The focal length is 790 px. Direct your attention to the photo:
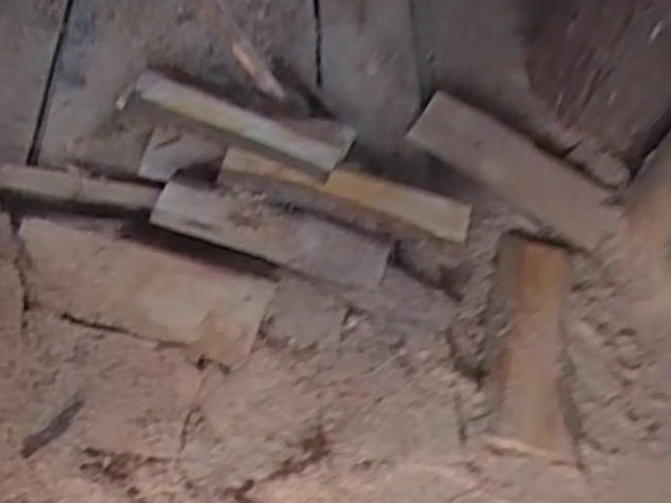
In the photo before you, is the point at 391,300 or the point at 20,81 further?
the point at 20,81

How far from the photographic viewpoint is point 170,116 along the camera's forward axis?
1647 mm

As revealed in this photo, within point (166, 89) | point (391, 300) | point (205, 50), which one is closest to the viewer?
point (391, 300)

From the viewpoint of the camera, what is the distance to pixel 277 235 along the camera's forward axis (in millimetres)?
1511

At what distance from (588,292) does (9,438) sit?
3.721 feet

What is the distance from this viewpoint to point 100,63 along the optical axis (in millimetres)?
1799

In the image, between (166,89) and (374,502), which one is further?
(166,89)

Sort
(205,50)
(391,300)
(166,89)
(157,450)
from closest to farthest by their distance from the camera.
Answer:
(157,450)
(391,300)
(166,89)
(205,50)

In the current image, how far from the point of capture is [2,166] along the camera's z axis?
164.4 cm

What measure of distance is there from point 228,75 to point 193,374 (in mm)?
750

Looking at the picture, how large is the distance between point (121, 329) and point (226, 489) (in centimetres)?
34.3

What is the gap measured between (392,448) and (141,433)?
0.435 m

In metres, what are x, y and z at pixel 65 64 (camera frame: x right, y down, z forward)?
(-0.637, -0.442, 1.829)

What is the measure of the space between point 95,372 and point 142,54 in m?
0.815

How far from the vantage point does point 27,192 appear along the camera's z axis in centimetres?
158.4

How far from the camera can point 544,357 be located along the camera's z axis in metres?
1.549

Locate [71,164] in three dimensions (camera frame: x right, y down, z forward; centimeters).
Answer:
(-56.2, -18.6, 164.5)

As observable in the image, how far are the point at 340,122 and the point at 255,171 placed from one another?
264 millimetres

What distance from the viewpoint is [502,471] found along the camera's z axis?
1412mm

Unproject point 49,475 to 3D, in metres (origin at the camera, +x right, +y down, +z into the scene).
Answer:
(-0.456, 0.358, 1.233)

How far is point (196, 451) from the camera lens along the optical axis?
1316 millimetres

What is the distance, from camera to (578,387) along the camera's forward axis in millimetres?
1522

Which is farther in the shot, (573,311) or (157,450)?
(573,311)
